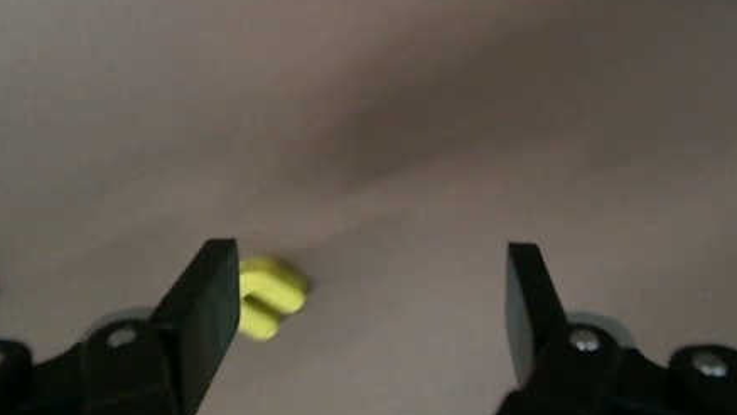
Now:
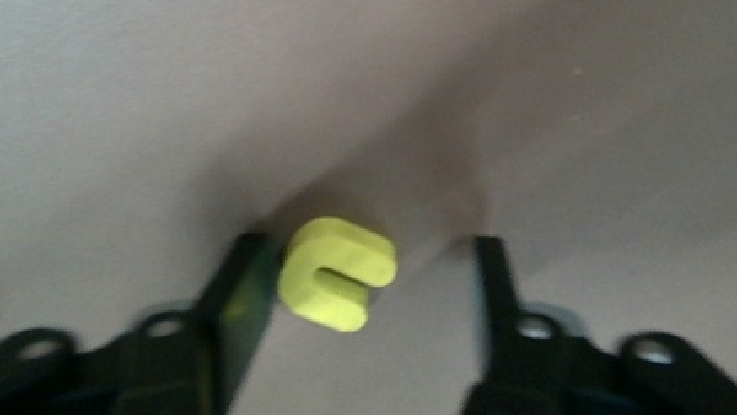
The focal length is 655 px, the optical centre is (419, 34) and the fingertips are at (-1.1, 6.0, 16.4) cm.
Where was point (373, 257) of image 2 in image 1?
[288, 291]
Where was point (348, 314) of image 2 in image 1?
[263, 329]
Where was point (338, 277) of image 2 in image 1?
[259, 305]
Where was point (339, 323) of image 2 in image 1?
[257, 332]
